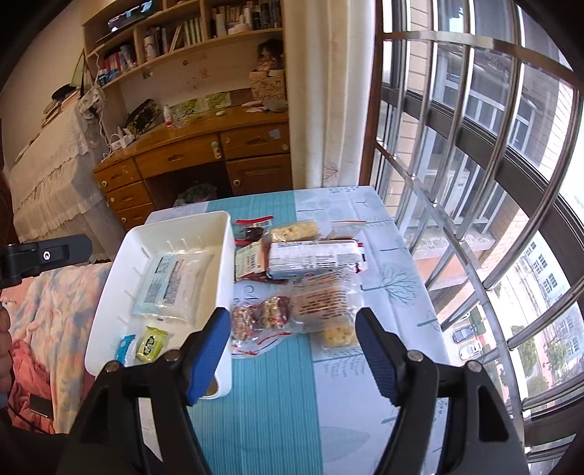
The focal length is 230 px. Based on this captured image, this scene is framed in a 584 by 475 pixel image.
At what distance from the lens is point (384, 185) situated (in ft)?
2.206

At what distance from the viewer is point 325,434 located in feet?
0.750

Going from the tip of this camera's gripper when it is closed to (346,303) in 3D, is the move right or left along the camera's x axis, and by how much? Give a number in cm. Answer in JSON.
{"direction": "right", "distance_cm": 7.1}

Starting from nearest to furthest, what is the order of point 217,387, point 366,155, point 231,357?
point 217,387, point 231,357, point 366,155

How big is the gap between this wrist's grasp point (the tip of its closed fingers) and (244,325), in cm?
21.6

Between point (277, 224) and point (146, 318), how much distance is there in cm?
34.3

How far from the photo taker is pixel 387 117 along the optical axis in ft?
1.956

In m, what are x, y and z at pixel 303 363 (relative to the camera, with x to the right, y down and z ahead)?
(0.016, 0.165, 0.303)

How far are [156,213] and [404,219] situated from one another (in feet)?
2.432

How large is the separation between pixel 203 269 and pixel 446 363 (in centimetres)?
48.5

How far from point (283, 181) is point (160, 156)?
0.659 metres

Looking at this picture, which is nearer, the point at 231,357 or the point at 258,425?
the point at 258,425

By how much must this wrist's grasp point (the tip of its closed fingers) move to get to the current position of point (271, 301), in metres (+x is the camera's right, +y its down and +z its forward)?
(-0.034, 0.040, 0.210)

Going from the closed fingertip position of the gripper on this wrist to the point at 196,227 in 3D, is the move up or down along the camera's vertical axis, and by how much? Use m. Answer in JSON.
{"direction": "up", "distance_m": 0.086}

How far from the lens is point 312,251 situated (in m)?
0.369

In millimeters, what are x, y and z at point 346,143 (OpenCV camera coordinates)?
(123, -252, 464)

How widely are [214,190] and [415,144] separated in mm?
1292

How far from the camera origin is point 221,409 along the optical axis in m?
0.256

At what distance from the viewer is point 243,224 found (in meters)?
0.499

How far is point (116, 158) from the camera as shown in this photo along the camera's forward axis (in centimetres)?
87.3

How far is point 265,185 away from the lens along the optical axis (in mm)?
1109

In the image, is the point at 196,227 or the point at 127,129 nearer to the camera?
the point at 196,227

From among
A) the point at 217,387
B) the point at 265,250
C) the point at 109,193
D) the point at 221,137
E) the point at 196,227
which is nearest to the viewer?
the point at 217,387

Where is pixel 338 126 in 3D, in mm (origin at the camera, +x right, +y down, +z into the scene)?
(99, -274, 429)

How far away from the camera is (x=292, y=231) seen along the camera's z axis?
0.398 metres

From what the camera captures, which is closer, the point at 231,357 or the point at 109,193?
the point at 231,357

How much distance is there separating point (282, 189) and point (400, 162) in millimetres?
686
